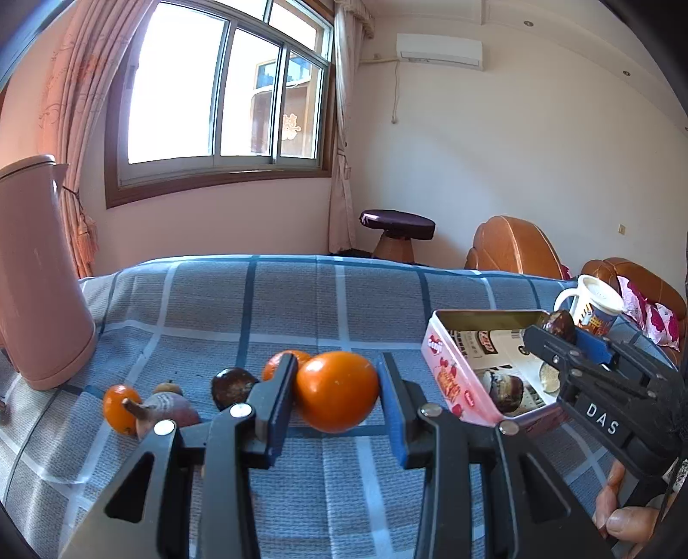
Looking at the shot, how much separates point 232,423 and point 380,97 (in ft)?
8.871

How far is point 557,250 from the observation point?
182.9cm

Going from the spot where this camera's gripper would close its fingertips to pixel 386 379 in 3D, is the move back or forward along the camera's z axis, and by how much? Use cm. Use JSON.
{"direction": "back", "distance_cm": 3.3}

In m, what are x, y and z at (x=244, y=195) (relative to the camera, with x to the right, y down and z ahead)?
(-0.516, -0.557, 1.343)

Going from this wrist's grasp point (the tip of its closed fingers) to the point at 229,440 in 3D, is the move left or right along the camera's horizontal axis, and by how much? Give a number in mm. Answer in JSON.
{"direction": "left", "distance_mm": 30}

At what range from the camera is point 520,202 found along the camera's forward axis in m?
1.847

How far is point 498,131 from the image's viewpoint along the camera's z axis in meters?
1.665

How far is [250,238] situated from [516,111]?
2.483m

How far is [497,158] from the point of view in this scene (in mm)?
1779

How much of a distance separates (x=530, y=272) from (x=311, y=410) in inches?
48.08

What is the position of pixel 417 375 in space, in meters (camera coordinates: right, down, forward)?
(0.080, 0.080, 0.242)

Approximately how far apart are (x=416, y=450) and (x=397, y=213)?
2.200 meters

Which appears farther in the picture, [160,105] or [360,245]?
[360,245]

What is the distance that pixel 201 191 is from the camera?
3.498 ft

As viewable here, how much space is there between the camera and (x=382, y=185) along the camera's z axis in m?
2.318

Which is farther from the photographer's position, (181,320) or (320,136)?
(320,136)

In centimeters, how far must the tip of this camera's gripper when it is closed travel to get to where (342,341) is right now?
14.4

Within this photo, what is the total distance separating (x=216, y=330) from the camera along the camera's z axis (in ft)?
0.841

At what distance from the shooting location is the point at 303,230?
2.011m

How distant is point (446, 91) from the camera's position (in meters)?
1.692

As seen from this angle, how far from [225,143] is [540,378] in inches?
62.71

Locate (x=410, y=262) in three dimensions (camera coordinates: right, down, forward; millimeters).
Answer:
(603, -263, 2089)

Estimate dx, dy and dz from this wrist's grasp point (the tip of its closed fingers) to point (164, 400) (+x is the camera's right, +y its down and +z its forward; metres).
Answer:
(-0.110, 0.034, 0.002)

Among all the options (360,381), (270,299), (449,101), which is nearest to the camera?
(360,381)

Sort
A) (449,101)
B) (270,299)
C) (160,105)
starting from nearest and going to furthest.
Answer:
1. (270,299)
2. (160,105)
3. (449,101)

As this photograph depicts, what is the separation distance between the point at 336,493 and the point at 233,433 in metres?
0.114

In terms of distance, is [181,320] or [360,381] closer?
[360,381]
